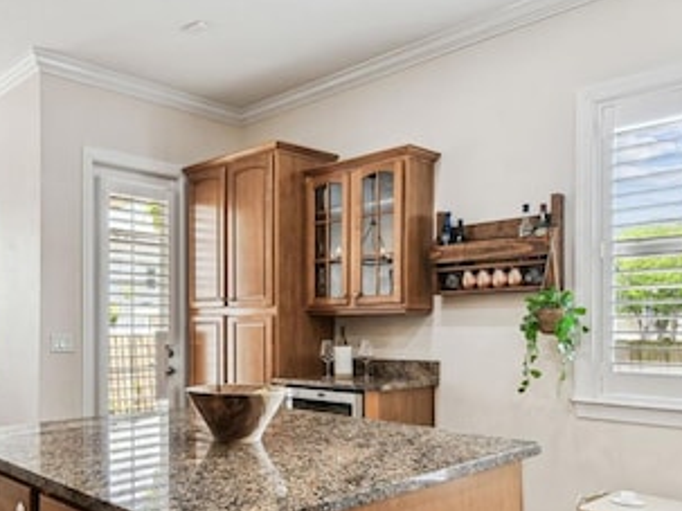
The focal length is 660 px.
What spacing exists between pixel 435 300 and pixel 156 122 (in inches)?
95.6

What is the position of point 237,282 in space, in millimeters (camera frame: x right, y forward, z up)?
(-745, 4648, -192)

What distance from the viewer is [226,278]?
472cm

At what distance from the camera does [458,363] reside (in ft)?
13.7

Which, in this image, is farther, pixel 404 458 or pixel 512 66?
pixel 512 66

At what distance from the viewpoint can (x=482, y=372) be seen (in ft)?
13.4

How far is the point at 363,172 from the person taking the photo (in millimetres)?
4407

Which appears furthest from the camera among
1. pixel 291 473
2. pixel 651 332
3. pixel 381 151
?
pixel 381 151

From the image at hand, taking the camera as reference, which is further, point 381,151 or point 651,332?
point 381,151

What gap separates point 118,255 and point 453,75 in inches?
98.1

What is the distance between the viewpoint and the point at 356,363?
15.0 feet

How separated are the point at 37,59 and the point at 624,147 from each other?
3.45 m

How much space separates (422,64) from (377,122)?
0.45 meters

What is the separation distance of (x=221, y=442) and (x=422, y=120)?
3.11 meters

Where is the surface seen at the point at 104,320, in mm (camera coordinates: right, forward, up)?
(-1674, 4450, -456)

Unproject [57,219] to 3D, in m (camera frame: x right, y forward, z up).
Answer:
(-1.90, 4.19, 0.25)

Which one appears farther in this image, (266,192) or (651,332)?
(266,192)

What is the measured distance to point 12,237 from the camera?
4.37 metres

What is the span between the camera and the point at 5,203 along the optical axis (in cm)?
447

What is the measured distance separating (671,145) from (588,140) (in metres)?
0.36

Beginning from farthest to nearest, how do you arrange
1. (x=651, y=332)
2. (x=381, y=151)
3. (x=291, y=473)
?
1. (x=381, y=151)
2. (x=651, y=332)
3. (x=291, y=473)

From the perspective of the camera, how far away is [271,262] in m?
4.46

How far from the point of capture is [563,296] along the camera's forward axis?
12.1ft
